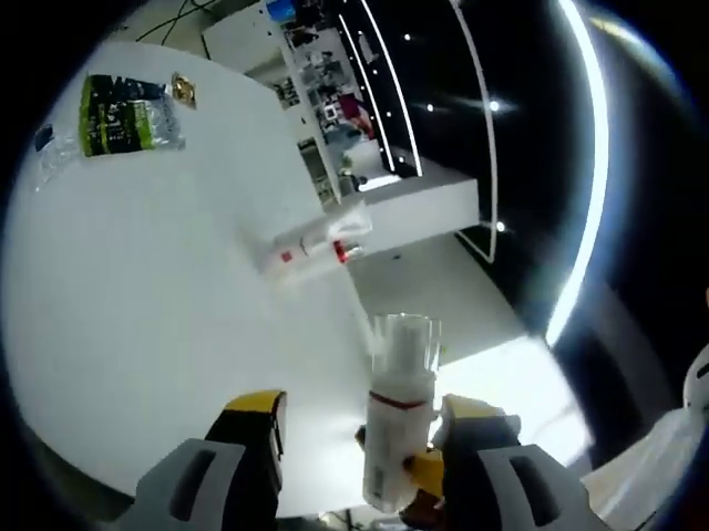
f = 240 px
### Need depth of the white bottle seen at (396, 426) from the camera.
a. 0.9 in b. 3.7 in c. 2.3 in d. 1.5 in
b. 3.7 in

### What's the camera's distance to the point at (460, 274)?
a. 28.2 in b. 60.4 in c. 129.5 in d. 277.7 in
c. 129.5 in

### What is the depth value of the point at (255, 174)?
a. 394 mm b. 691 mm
a. 394 mm

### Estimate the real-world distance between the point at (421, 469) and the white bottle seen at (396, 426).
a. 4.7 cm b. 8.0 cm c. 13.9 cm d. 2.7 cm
d. 2.7 cm

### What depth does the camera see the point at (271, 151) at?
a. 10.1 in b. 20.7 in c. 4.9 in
b. 20.7 in

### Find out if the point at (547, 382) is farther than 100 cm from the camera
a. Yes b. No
a. Yes

